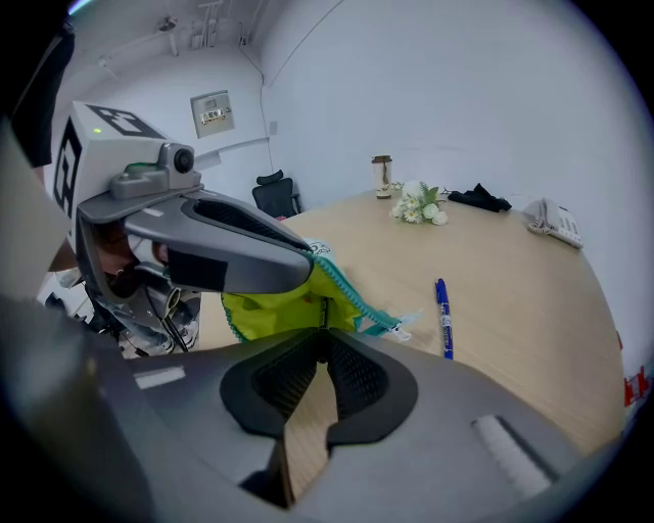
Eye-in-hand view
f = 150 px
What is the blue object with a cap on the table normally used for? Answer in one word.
Writing
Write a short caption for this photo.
Robot grippers handling a yellow-green zippered item at a table
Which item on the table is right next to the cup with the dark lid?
The white flowers
Which of these two is further from the camera: the point near (325, 311), the spot at (377, 266)?
the spot at (377, 266)
